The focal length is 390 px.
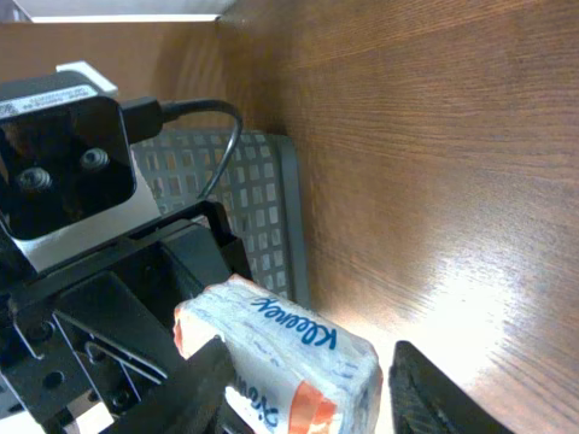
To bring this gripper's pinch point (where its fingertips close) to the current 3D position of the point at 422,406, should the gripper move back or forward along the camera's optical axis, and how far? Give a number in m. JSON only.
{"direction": "back", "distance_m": 0.025}

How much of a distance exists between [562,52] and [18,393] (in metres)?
0.311

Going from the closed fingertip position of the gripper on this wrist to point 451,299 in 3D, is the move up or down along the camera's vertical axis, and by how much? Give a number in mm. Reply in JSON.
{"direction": "down", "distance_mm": 40}

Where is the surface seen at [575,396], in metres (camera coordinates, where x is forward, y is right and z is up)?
(0.251, 0.192, -0.120)

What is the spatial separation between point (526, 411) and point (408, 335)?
14.4 centimetres

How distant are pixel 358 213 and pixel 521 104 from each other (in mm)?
245

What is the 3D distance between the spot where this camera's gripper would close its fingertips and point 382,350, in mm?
426

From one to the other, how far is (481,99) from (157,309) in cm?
25.6

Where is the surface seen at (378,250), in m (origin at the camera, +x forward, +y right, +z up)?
(0.447, 0.103, -0.038)

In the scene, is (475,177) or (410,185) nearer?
(475,177)

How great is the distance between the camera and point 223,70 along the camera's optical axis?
3.035 feet

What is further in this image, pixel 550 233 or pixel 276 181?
pixel 276 181

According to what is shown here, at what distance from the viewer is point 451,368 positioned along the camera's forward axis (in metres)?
0.366

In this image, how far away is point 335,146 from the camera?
0.491m

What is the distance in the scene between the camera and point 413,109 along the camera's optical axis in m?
0.346

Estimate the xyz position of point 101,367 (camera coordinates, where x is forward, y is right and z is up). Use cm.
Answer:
(13.5, -6.3, -5.1)

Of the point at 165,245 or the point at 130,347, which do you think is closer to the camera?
the point at 130,347

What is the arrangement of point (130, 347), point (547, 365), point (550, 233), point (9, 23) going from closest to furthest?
point (130, 347) → point (550, 233) → point (547, 365) → point (9, 23)

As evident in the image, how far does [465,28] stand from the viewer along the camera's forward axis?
0.277 m

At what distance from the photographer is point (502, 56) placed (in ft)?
0.834

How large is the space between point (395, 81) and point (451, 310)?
0.218 m

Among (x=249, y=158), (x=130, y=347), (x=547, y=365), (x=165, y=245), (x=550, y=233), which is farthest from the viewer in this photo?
(x=249, y=158)

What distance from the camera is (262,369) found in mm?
88

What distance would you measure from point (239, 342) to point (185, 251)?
69 mm

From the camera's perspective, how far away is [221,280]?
14.3cm

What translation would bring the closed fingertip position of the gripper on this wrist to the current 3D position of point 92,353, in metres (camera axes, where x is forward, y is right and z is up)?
(0.035, -0.068, -0.010)

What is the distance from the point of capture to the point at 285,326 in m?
0.096
